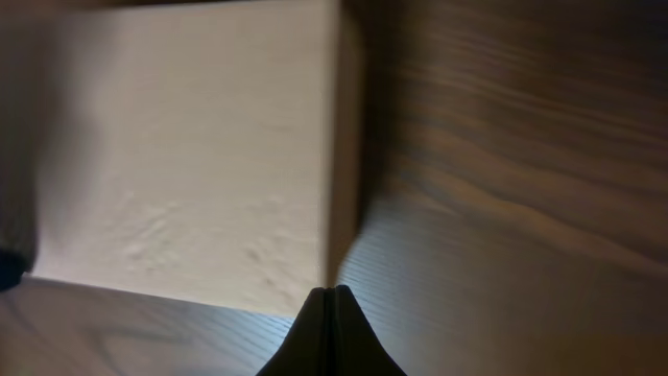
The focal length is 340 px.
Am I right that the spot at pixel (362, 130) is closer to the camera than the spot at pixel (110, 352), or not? Yes
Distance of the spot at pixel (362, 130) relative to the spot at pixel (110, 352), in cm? 31.0
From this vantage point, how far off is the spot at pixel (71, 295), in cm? 31.4
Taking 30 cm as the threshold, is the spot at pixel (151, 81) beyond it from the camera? No
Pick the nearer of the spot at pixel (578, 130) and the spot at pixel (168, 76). spot at pixel (168, 76)
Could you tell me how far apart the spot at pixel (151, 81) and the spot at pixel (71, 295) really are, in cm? 26.8
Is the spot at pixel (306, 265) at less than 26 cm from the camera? Yes
